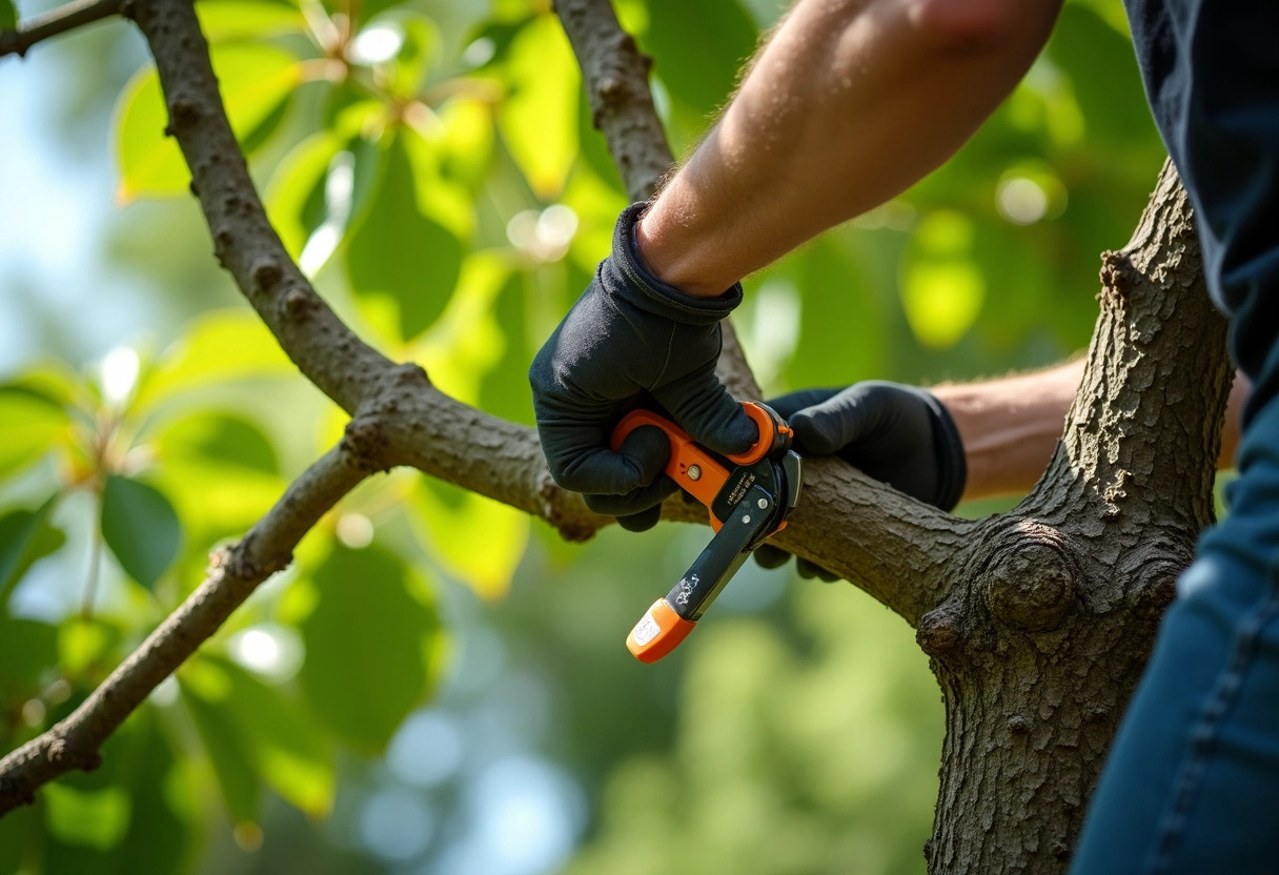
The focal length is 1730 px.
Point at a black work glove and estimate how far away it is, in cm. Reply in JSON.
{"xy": [626, 367], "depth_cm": 87.5}
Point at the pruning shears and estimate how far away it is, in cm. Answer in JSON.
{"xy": [730, 509], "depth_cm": 91.4}
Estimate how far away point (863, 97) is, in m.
0.747
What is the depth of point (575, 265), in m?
1.350
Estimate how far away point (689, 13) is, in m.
1.217
